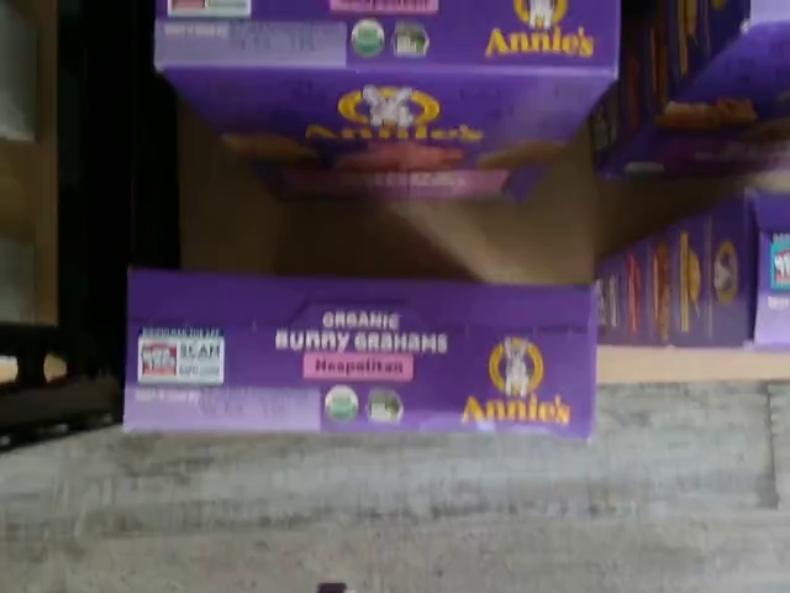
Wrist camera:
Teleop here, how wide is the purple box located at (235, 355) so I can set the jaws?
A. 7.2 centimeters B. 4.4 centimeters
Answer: B.
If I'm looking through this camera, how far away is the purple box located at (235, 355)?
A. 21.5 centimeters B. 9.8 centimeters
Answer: A.
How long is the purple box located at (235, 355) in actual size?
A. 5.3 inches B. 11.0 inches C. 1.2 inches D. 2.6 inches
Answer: A.
